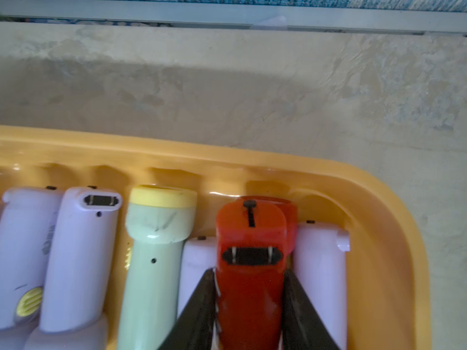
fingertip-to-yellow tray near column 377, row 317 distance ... 9.5 centimetres
